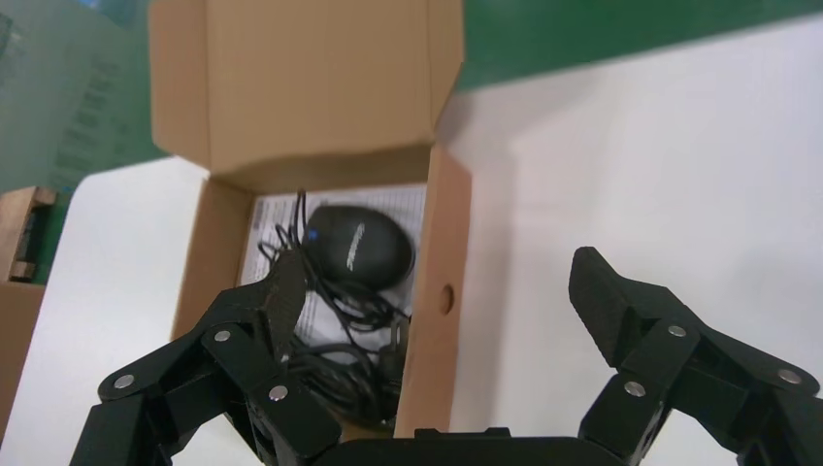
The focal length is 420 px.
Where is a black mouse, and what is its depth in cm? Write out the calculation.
Location: (358, 247)
Edges: (350, 282), (368, 208)
Apparent span = √((368 - 350)² + (282 - 208)²) = 76 px
Actual span ≈ 5.0 cm
Depth = focal length · actual span / apparent span = 420 · 5.0 / 76 = 27.6 cm
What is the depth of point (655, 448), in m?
0.20
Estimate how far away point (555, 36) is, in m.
0.26
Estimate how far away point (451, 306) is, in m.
0.25
